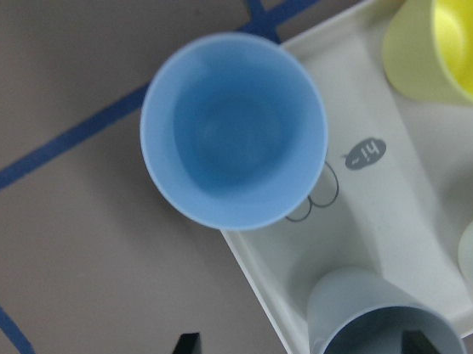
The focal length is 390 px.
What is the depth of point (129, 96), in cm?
23.3
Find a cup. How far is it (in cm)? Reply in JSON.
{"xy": [234, 125], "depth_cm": 23.5}
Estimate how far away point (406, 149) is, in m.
0.252
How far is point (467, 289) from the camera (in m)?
0.274
